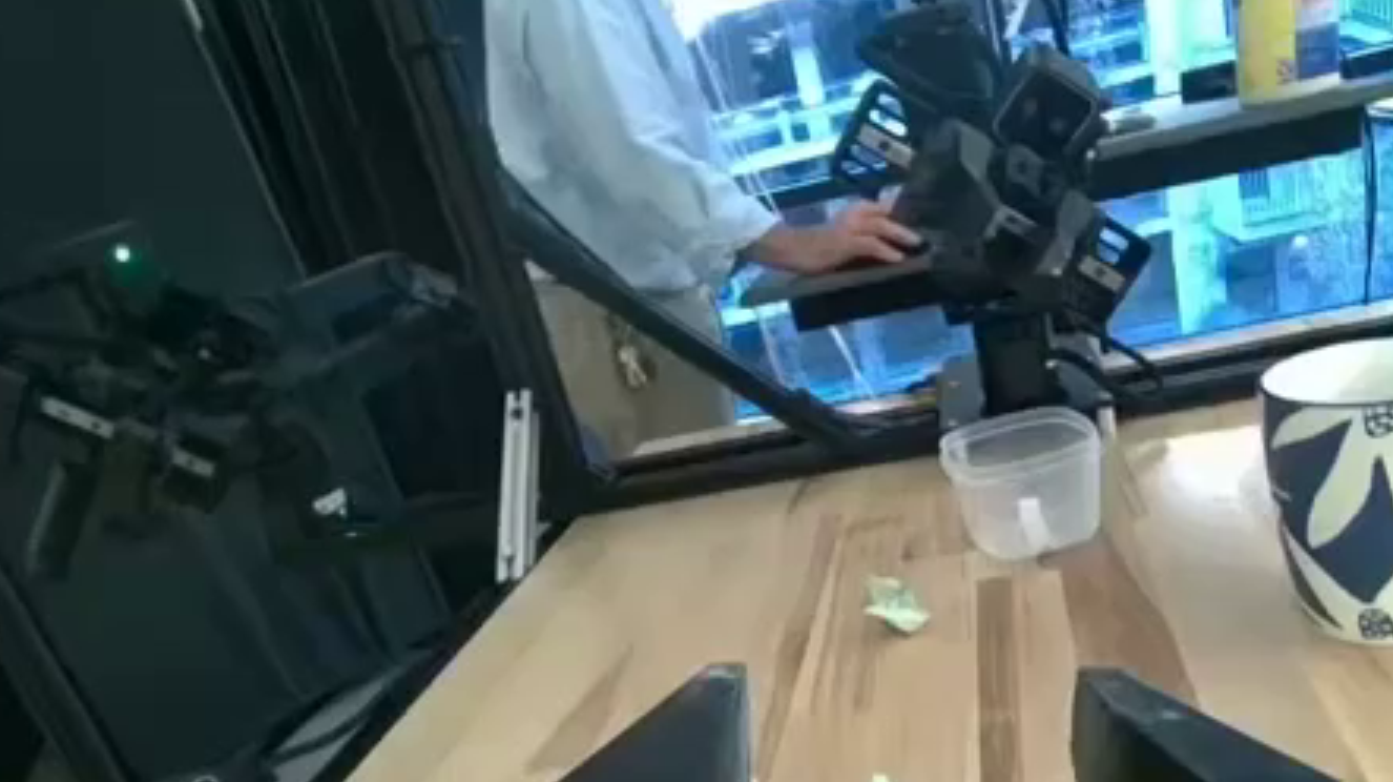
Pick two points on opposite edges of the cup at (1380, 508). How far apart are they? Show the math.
Physical span ≈ 12.1 cm
Edge pixels: (1380, 342), (1380, 641)
Span in pixels = 641 - 342 = 299 px
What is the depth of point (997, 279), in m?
0.55
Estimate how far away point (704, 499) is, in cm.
75.8
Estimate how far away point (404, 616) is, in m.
0.73
